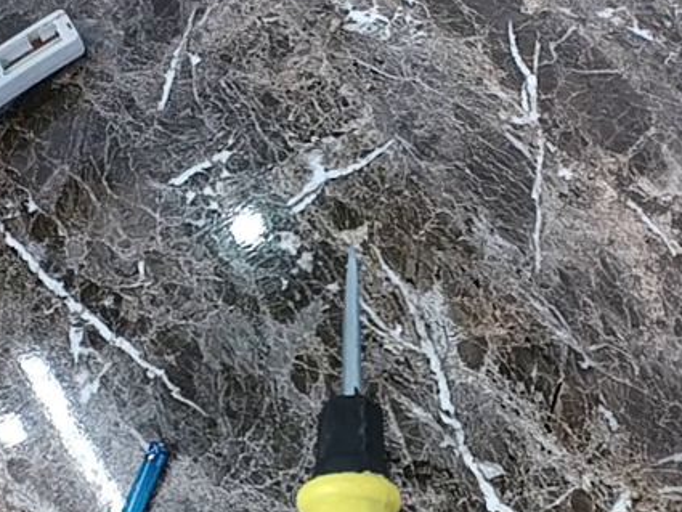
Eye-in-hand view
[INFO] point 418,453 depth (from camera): 0.252 m
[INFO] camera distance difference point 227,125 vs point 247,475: 0.063 m
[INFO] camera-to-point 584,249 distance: 0.280 m
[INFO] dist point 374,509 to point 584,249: 0.238 m
